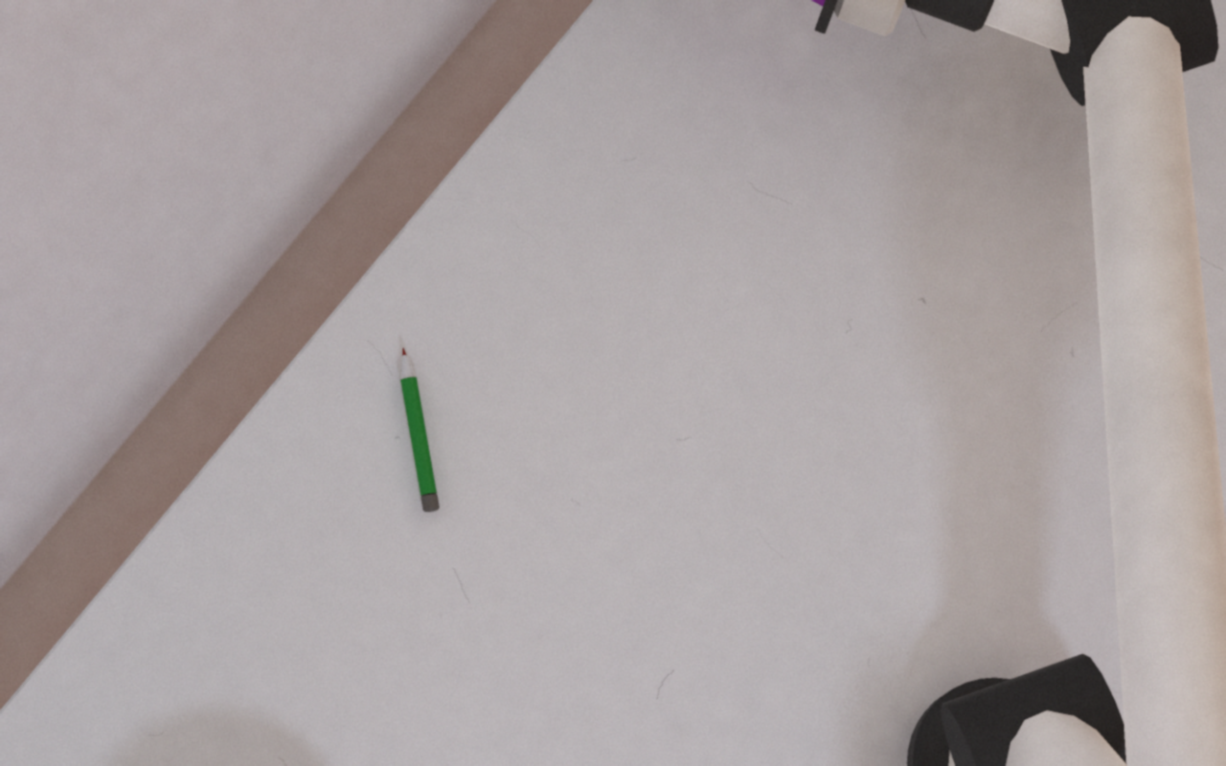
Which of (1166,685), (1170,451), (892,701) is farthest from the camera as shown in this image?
(892,701)

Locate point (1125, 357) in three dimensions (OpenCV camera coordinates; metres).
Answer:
(0.231, -0.011, 1.267)

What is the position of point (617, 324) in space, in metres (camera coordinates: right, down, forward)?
(0.002, -0.031, 1.490)

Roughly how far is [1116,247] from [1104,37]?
14.5 centimetres

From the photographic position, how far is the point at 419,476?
146.6cm

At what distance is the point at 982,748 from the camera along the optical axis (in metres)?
1.257

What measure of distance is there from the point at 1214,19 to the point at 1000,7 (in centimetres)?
10.7

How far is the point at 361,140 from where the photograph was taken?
1515 mm

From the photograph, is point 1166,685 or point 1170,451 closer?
point 1166,685

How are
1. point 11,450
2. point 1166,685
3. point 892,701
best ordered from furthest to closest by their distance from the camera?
point 892,701
point 11,450
point 1166,685

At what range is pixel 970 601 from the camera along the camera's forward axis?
1464mm

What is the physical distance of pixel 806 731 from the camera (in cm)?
145.1

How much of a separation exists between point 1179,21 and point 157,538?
0.587 m

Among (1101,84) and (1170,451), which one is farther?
(1101,84)

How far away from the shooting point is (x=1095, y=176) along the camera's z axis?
135.9 centimetres

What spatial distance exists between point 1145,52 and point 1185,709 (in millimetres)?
394

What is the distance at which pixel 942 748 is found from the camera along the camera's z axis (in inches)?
55.71

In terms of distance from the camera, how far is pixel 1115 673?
1.458 metres

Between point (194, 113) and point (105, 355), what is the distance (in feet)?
0.599

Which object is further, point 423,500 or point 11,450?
point 423,500

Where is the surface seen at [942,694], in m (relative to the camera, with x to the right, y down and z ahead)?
(0.171, 0.161, 1.455)

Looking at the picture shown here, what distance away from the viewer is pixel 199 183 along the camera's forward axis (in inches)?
51.70

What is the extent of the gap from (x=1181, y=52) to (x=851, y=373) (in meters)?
0.238
